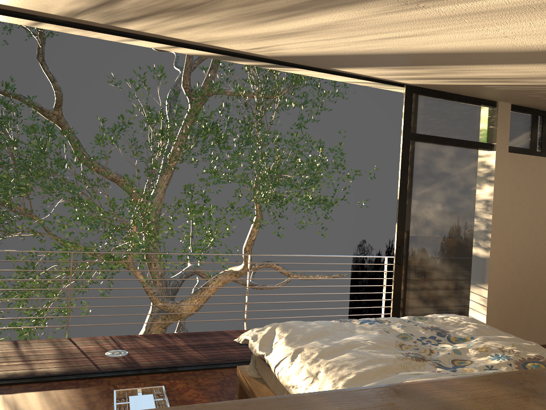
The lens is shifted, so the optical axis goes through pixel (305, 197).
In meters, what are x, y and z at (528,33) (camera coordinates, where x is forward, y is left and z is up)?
(2.08, -0.98, 0.73)

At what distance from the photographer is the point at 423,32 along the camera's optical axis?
230 centimetres

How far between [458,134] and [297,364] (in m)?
3.04

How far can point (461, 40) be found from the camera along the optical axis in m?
2.38

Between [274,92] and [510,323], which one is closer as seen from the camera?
[510,323]

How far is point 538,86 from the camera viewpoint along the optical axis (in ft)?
11.4

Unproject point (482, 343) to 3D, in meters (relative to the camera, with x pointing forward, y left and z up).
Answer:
(2.67, -1.00, -0.82)

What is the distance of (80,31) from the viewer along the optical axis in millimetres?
3696

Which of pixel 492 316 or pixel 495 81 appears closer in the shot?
pixel 495 81

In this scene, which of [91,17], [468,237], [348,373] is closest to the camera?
[348,373]

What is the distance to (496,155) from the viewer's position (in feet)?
15.4

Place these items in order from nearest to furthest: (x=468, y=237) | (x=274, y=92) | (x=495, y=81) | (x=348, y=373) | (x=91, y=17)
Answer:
1. (x=348, y=373)
2. (x=91, y=17)
3. (x=495, y=81)
4. (x=468, y=237)
5. (x=274, y=92)

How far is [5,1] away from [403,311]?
3.83m

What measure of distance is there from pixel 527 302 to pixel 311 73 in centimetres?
322

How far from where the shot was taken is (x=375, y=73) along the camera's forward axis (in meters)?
3.87

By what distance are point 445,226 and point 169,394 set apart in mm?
2831

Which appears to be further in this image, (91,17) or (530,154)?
(530,154)

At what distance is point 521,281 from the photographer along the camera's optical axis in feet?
15.9

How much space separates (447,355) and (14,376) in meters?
2.91

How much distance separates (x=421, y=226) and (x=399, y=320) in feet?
4.84

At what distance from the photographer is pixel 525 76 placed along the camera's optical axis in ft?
10.3

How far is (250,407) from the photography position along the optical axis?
848mm

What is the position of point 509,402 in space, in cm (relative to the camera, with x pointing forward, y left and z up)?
(94, -41, -41)
